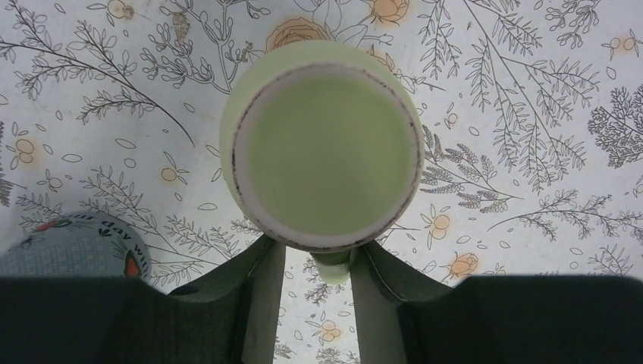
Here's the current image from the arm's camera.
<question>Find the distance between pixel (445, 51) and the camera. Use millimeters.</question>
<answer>185 mm.</answer>
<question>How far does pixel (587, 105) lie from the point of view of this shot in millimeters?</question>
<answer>201 mm.</answer>
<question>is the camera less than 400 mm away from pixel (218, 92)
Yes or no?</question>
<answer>Yes.</answer>
